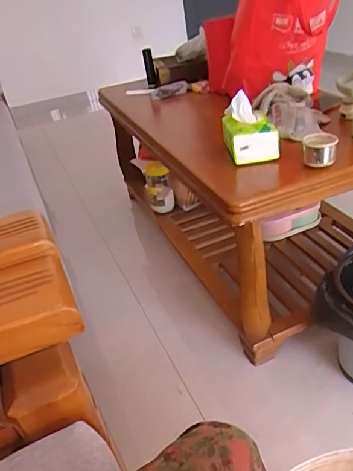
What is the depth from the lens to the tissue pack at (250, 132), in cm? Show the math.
Edges: (242, 89), (242, 166)
True size across the view ≈ 16.1 cm
Size in pixels = 166 − 89 = 77 px
Focal length ≈ 420 px
Distance = focal length × true size / size in pixels = 420 × 16.1 / 77 = 87.8 cm
